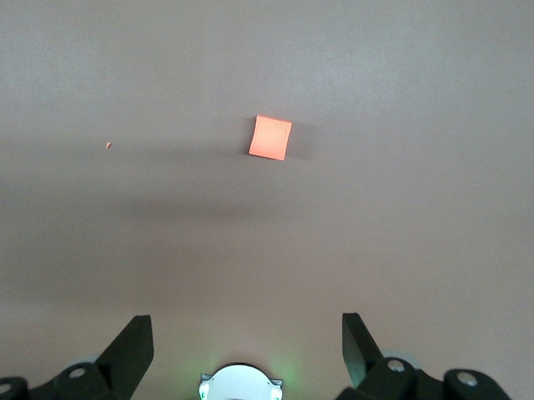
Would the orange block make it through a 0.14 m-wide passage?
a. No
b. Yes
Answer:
b
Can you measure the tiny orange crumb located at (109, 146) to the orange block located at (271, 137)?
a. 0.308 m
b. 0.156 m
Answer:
a
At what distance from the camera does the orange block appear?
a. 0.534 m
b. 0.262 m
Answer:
a
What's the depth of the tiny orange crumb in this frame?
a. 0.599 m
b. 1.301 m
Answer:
a
